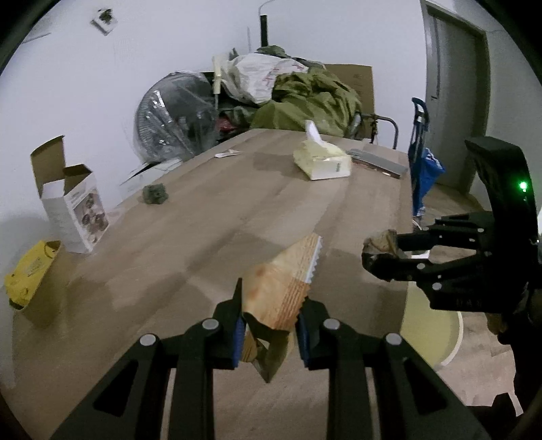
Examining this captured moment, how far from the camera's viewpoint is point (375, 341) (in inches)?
2.62

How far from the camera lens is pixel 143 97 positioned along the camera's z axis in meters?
0.55

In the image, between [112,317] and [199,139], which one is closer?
[112,317]

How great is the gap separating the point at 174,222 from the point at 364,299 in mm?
311

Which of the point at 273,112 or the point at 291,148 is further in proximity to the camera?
the point at 273,112

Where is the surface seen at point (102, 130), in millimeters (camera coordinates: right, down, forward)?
(-564, -337, 474)

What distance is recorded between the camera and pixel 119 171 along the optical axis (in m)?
0.60

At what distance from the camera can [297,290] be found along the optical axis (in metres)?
0.09

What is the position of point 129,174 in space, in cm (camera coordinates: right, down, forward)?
(-53.0, -21.1, 64.8)

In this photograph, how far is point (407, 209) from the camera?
12.60 inches

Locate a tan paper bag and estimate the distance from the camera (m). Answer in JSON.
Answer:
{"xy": [280, 290], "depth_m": 0.092}

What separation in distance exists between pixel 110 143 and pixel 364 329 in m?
0.84

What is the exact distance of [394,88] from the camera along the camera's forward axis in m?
1.32

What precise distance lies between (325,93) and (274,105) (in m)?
0.24

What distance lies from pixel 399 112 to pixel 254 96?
1560mm

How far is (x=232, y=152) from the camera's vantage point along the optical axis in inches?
21.78

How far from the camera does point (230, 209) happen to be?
349 millimetres

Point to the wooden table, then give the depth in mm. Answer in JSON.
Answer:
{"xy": [210, 230], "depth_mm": 309}

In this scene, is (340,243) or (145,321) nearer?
(145,321)
